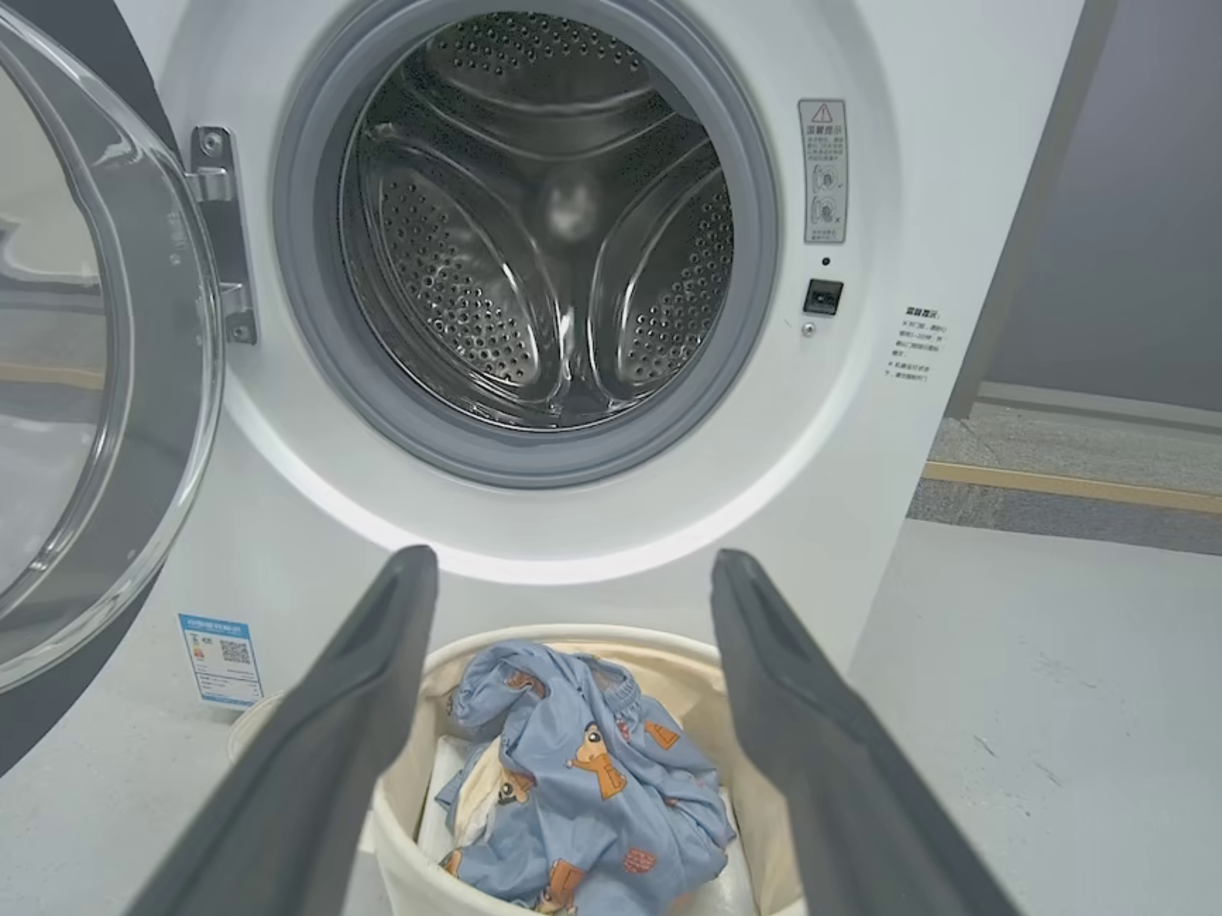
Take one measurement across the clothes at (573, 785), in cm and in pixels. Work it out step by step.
Actual size ≈ 19.5 cm
Edge pixels: (463, 760), (729, 821)
Size in the image = sqrt((729 - 463)^2 + (821 - 760)^2) = 273 px
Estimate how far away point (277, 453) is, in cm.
55.0
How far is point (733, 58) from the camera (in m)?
0.397
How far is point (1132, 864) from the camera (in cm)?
67.7
